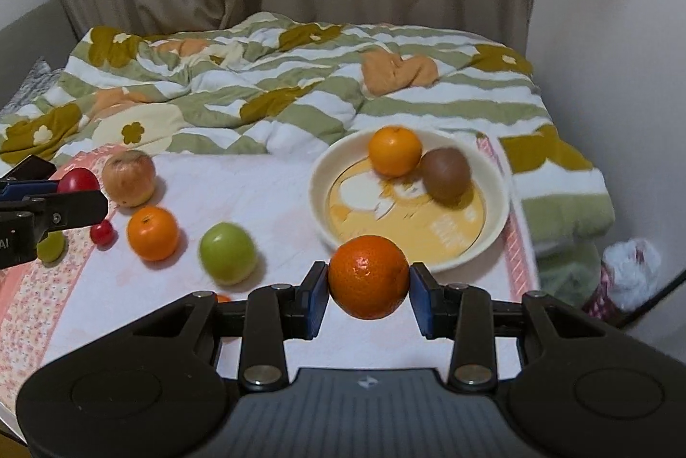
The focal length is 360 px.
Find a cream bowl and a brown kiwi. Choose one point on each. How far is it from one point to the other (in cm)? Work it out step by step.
Cream bowl: at (499, 207), depth: about 33.2 cm
Brown kiwi: at (445, 173), depth: about 35.0 cm
Offset in the image plane: about 6.0 cm
Depth offset = 35.0 - 33.2 = 1.8 cm
Distance = sqrt(offset in the image plane^2 + depth offset^2) = sqrt(6.0^2 + 1.8^2) = 6.3 cm
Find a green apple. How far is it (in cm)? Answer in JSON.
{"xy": [227, 254], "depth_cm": 28.0}
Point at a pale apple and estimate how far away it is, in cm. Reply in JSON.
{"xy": [130, 178], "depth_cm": 33.9}
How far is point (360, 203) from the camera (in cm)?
36.7
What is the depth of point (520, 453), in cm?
3.7
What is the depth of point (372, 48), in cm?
100.9
